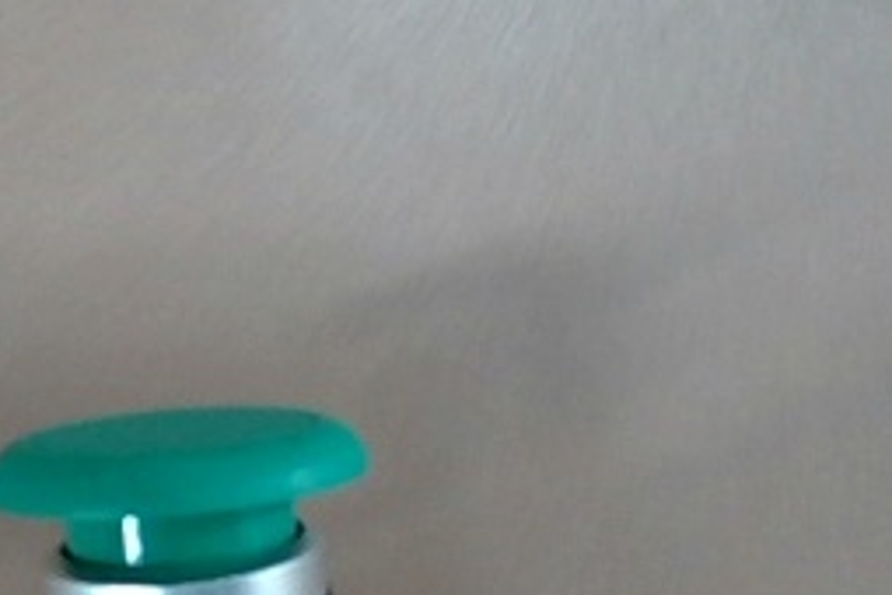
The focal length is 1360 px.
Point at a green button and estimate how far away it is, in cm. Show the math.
Location: (169, 495)
Endpoints: (25, 516), (364, 467)
Size in pixels = √((364 − 25)² + (516 − 467)²) = 343 px
Actual size ≈ 3.4 cm
Distance = focal length × actual size ÷ size in pixels = 1360 × 3.4 ÷ 343 = 13.5 cm
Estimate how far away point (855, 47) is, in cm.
18.9
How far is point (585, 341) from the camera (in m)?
0.194
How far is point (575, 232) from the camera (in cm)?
19.2
